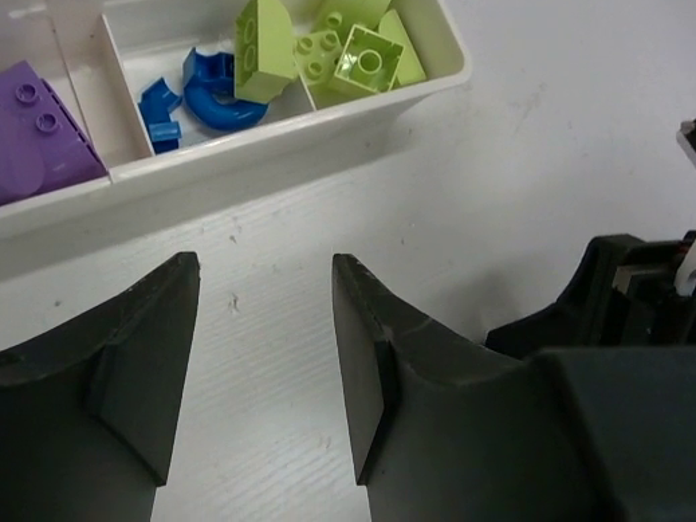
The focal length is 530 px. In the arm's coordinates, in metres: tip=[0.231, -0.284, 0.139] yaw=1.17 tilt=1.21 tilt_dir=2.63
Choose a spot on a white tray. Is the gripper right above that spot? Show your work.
White tray: pixel (431, 6)
Going straight down, the gripper lands at: (210, 313)
Gap right in the picture ≈ 0.110 m
Gap up in the picture ≈ 0.166 m
Picture right, in the arm's axes = (cos(yaw), sin(yaw)) = (cos(1.17), sin(1.17)) = (0.390, 0.921)
Picture up, in the arm's axes = (-sin(yaw), cos(yaw)) = (-0.921, 0.390)
Move = gap right × picture right + gap up × picture up = 0.110 × (0.390, 0.921) + 0.166 × (-0.921, 0.390) = (-0.110, 0.166) m
Goal = tip + move = (0.231, -0.284) + (-0.110, 0.166) = (0.121, -0.118) m
Distance to move = √((-0.110)² + 0.166²) = 0.199 m
Lined up (within 0.02 m)? 0.199 ≥ 0.02, so no
